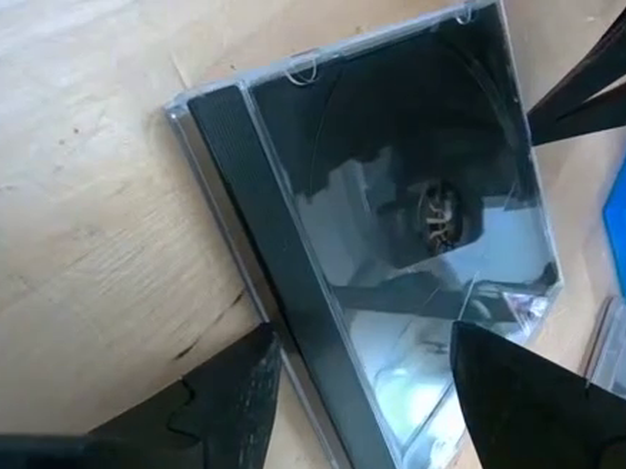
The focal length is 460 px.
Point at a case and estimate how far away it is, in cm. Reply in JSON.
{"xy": [356, 145], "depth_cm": 11.6}
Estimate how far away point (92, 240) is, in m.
0.079
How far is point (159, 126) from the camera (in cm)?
8.7
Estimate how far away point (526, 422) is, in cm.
7.2
